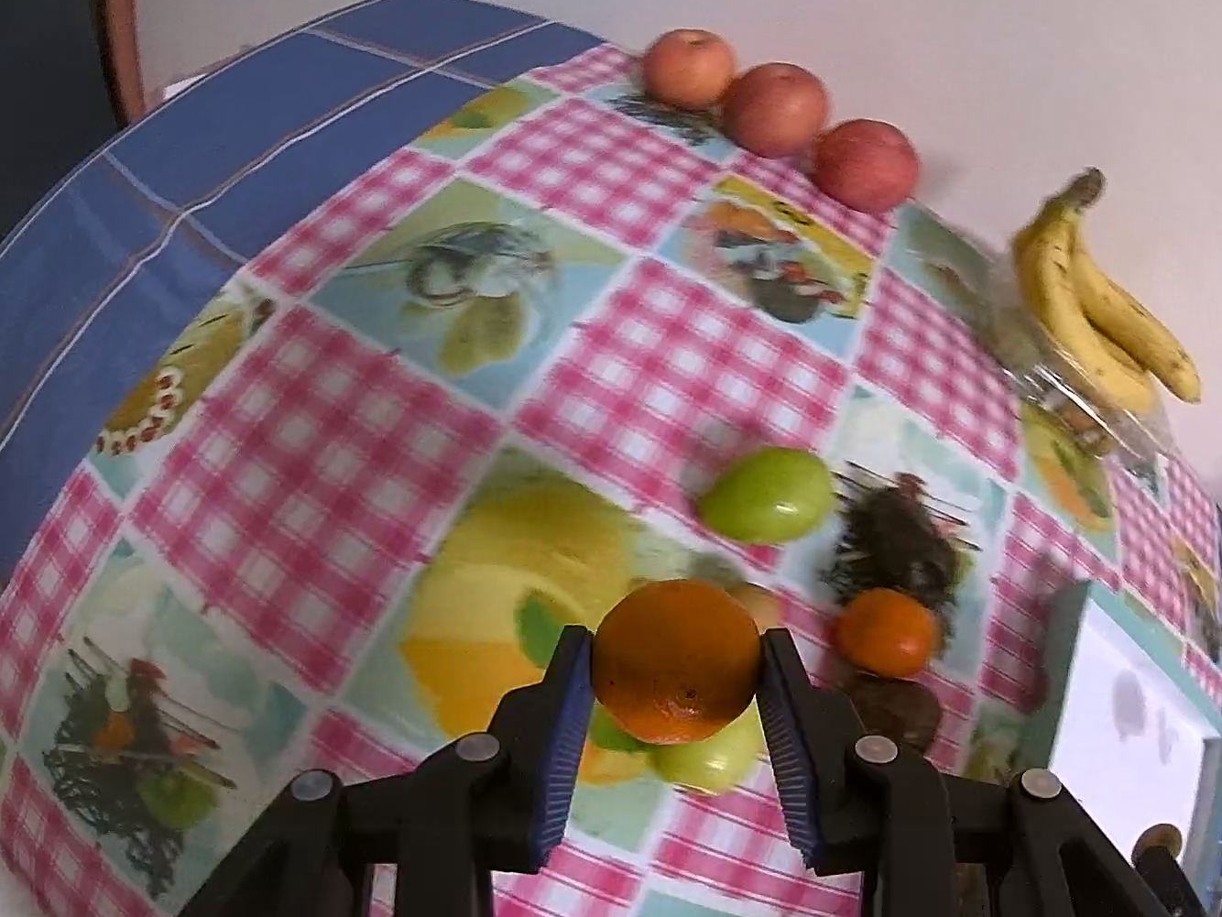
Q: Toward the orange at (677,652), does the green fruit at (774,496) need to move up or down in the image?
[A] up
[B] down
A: B
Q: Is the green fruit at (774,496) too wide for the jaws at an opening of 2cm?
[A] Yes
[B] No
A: A
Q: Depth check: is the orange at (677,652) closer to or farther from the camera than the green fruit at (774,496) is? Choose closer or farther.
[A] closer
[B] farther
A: A
